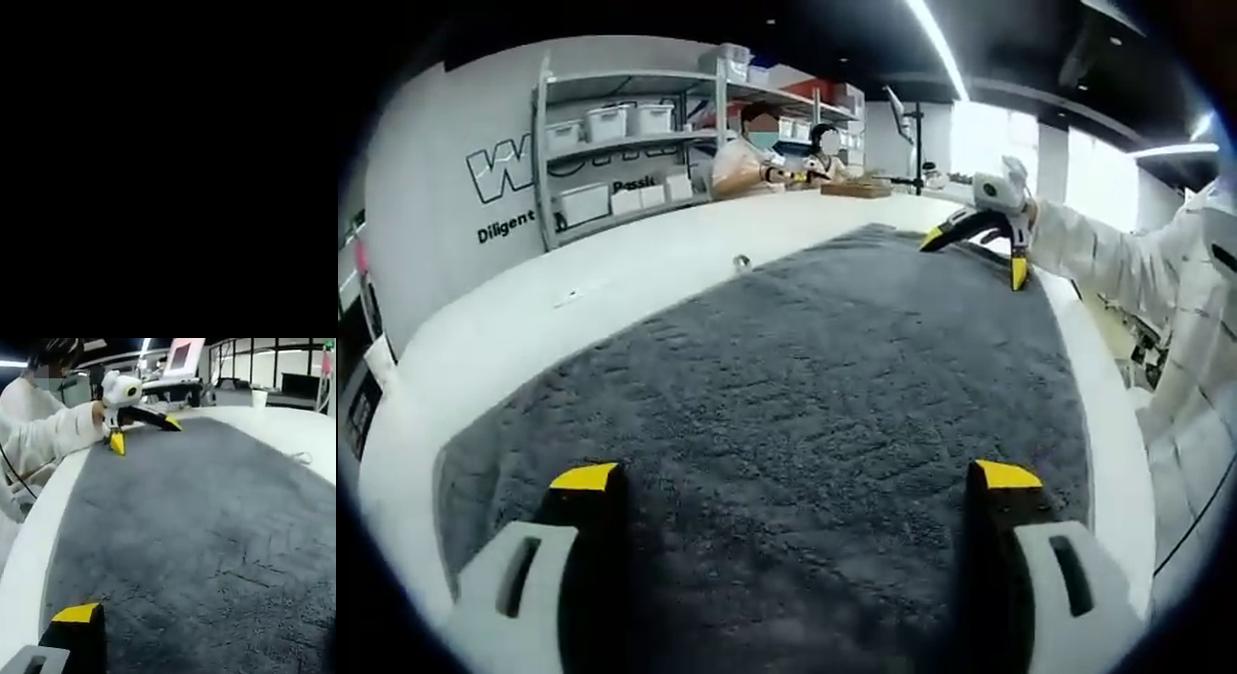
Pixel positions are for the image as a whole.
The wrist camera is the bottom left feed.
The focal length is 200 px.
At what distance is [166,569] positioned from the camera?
0.14 metres

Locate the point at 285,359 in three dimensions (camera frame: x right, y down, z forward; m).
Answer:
(2.181, -3.138, 2.842)

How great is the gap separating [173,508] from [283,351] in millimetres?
4740

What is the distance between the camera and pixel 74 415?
43.2 cm

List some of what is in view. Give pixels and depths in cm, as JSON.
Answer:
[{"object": "dark grey shaggy towel", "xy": [232, 538], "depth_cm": 15.6}, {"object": "screen", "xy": [189, 347], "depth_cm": 62.3}]

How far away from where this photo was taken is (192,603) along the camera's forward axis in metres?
0.12

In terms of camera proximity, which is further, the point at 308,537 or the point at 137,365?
the point at 137,365

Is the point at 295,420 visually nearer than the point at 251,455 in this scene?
No

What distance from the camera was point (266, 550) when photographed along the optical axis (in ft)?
0.46

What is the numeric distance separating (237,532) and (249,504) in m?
0.04

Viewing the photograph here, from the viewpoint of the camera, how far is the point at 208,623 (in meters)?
0.10

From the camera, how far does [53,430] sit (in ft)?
1.43

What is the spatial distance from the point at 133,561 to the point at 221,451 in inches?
9.52

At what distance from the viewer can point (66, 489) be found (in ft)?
0.94

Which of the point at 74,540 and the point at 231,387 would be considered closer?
the point at 74,540

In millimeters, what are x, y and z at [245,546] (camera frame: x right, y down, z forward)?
(60, 32, 147)

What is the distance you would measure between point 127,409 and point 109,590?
0.40 meters

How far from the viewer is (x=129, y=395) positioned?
378 millimetres
